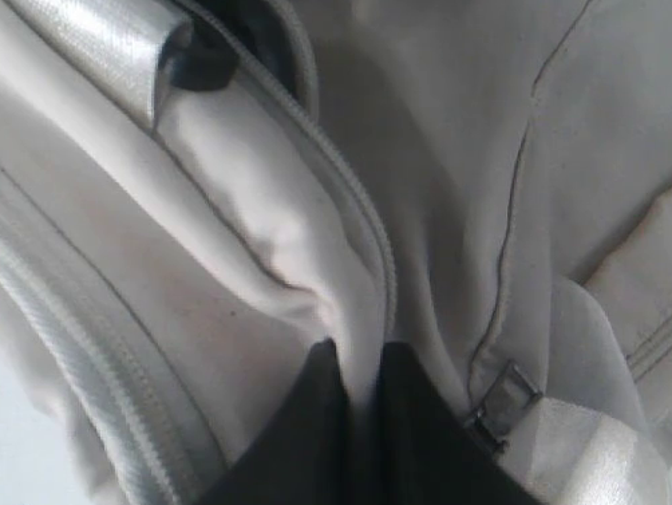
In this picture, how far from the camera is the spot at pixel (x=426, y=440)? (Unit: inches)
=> ~3.3 inches.
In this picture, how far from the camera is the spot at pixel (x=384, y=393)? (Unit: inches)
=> ~3.9 inches.
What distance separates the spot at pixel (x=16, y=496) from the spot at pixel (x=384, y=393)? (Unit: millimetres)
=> ~281 millimetres.
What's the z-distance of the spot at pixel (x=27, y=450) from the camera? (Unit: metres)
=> ~0.319 metres.
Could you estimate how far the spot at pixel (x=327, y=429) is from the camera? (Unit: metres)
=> ~0.089 metres.
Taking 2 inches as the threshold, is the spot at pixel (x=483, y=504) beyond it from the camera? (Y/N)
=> Y.
